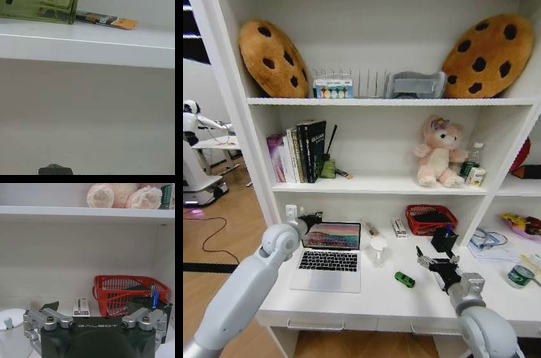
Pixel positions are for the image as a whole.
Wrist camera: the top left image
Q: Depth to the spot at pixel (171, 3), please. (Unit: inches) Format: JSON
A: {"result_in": 19.1}
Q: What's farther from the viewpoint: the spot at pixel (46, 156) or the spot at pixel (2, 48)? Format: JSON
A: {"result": "spot at pixel (46, 156)"}
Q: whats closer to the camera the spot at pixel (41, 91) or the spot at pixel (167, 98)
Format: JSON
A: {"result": "spot at pixel (41, 91)"}
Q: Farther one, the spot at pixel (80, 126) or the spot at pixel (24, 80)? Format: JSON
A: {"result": "spot at pixel (80, 126)"}
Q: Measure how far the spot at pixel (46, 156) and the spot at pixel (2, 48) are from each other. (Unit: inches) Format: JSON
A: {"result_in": 13.4}
